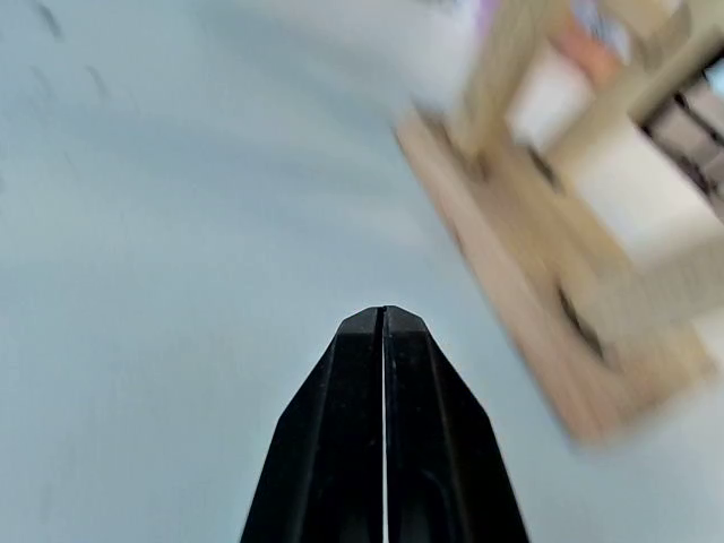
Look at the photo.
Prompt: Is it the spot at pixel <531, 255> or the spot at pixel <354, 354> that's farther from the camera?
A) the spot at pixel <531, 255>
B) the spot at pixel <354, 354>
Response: A

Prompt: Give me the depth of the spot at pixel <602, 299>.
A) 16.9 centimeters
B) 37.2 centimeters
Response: A

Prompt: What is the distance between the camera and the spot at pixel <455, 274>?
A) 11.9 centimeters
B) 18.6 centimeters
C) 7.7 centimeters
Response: B

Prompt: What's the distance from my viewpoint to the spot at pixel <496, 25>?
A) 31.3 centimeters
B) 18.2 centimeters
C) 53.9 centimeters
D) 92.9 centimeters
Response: B

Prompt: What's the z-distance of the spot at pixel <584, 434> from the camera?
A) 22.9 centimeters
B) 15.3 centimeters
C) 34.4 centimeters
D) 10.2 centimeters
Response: B

